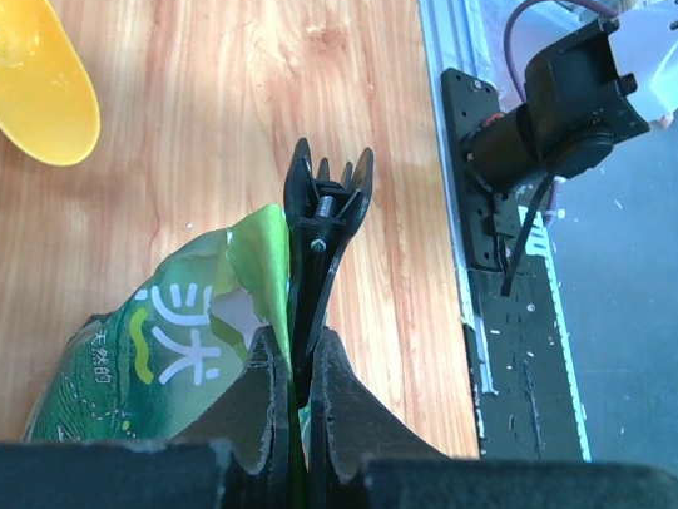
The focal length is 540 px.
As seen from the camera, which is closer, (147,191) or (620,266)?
(147,191)

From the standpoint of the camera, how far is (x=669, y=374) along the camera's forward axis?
0.591 meters

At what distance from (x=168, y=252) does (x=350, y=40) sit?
267 millimetres

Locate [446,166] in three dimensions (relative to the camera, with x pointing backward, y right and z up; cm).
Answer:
(-49.5, 9.5, 7.9)

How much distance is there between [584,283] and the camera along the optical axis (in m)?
0.553

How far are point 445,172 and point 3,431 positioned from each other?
1.271ft

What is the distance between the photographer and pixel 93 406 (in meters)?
0.168

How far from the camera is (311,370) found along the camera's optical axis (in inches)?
4.42

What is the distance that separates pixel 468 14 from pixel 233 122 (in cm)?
34.6

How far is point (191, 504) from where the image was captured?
0.099 feet

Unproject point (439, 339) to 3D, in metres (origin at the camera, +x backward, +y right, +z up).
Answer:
(-0.423, 0.077, -0.066)

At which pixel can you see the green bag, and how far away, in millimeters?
[153, 360], 160 millimeters

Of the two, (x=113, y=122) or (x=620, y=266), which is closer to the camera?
(x=113, y=122)

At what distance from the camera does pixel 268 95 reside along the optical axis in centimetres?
40.4

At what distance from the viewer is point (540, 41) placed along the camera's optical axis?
0.674 metres

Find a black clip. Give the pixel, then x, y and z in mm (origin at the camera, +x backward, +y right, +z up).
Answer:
[325, 209], at (-150, -4, 12)

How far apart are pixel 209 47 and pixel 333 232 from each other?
0.296 meters

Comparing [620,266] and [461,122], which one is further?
[620,266]

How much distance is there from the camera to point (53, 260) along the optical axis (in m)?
0.280
